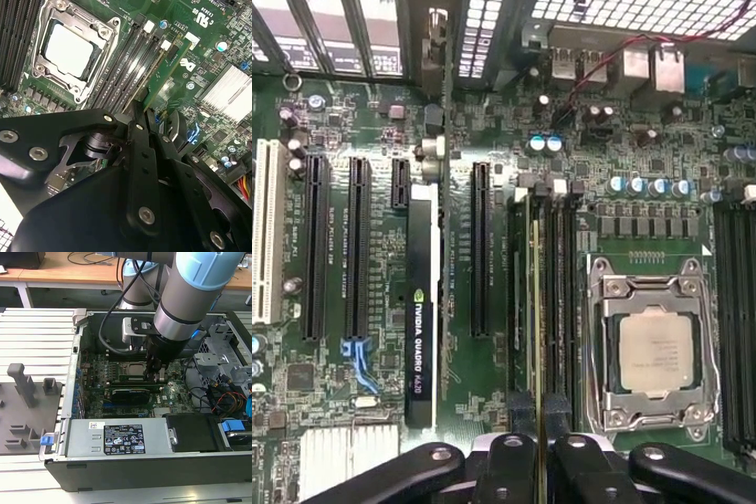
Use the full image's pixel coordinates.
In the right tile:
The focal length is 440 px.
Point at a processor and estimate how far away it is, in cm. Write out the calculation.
Location: (654, 349)
Edge pixels: (656, 306), (656, 395)
Size in the image = 395 - 306 = 89 px
Real size ≈ 4.8 cm
Depth = focal length · real size / size in the image = 440 · 4.8 / 89 = 23.7 cm
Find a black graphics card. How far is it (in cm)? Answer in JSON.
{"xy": [420, 306], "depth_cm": 15.6}
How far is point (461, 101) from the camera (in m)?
0.237
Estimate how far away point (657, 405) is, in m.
0.236
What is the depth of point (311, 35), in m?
0.188
